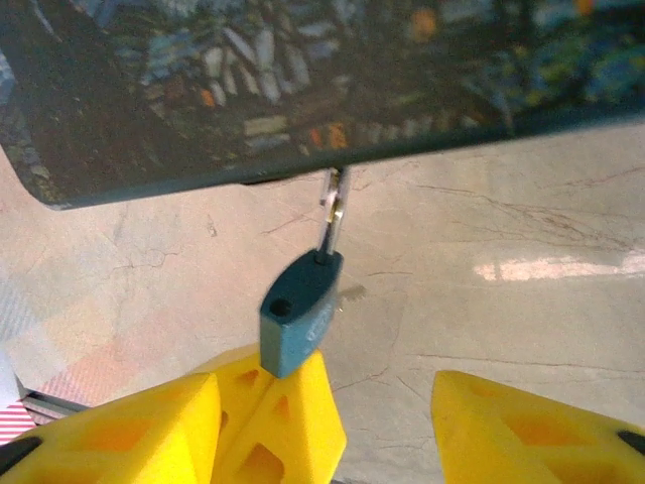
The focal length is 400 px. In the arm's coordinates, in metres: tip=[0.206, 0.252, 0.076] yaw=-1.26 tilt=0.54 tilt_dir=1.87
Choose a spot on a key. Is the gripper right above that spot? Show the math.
Key: at (352, 292)
Spot straight below the gripper: (417, 269)
Error right in the image ≈ -0.026 m
Error up in the image ≈ -0.019 m
Image right, in the arm's axes = (cos(yaw), sin(yaw)) = (cos(-1.26), sin(-1.26)) = (0.306, -0.952)
Image up, in the arm's axes = (-sin(yaw), cos(yaw)) = (0.952, 0.306)
Move = error right × image right + error up × image up = -0.026 × (0.306, -0.952) + (-0.019) × (0.952, 0.306) = (-0.026, 0.019) m
Goal = tip + move = (0.206, 0.252) + (-0.026, 0.019) = (0.180, 0.271) m
Length of the move = √((-0.026)² + 0.019²) = 0.032 m
Lined up (within 0.02 m)? 0.032 ≥ 0.02, so no
